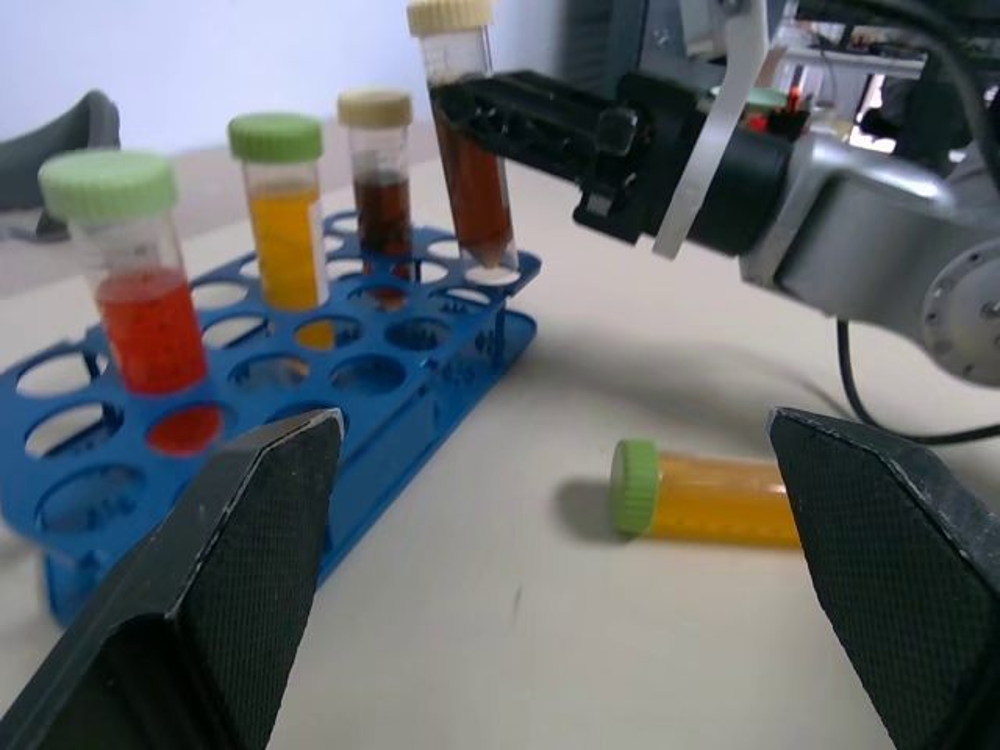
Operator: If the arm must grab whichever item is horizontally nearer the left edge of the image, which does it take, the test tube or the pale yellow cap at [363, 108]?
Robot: The pale yellow cap
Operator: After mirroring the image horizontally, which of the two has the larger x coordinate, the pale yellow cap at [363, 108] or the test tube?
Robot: The pale yellow cap
